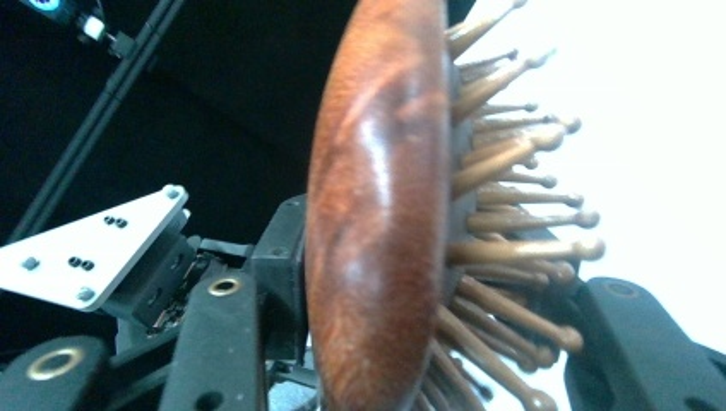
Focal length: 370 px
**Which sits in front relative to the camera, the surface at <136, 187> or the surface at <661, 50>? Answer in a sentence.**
Of the surface at <136, 187> and the surface at <661, 50>, nearest the camera position is the surface at <661, 50>.

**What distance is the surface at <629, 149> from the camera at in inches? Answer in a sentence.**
Looking through the camera, the surface at <629, 149> is about 9.4 inches away.

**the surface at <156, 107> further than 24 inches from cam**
yep

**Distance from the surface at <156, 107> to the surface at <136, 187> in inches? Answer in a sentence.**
Going straight from the surface at <136, 187> to the surface at <156, 107> covers 9.0 inches.

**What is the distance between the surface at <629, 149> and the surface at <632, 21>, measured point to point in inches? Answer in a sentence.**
The Euclidean distance from the surface at <629, 149> to the surface at <632, 21> measures 4.7 inches.

